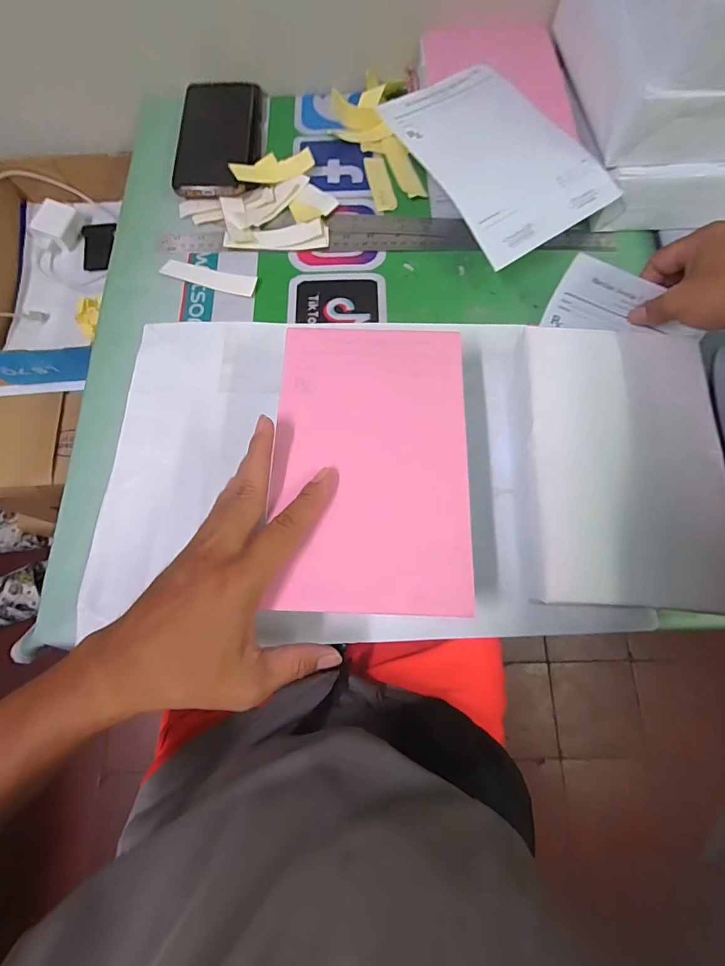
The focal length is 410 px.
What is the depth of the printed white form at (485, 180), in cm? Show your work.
Edge pixels: (444, 80), (560, 234)
Real span: about 18.4 cm
Span in pixels = sqrt((560 - 444)^2 + (234 - 80)^2) = 193 px
Distance = focal length * real span / span in pixels = 410 * 18.4 / 193 = 39.1 cm
